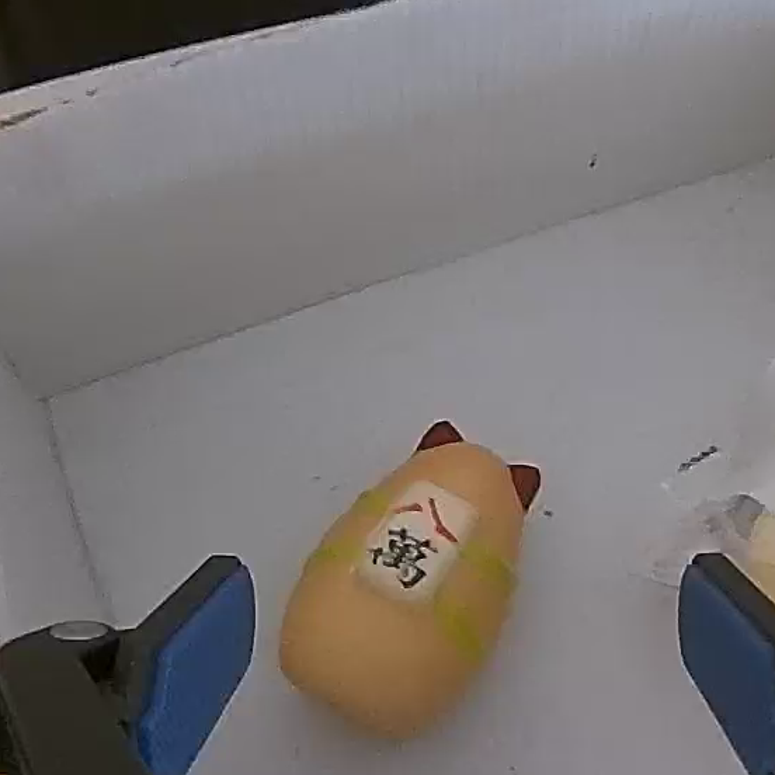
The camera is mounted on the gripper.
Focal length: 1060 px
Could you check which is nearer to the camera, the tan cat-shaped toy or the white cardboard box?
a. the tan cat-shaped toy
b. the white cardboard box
a.

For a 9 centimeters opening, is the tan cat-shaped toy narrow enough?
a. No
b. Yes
b.

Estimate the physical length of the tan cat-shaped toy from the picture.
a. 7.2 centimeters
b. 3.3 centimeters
a.

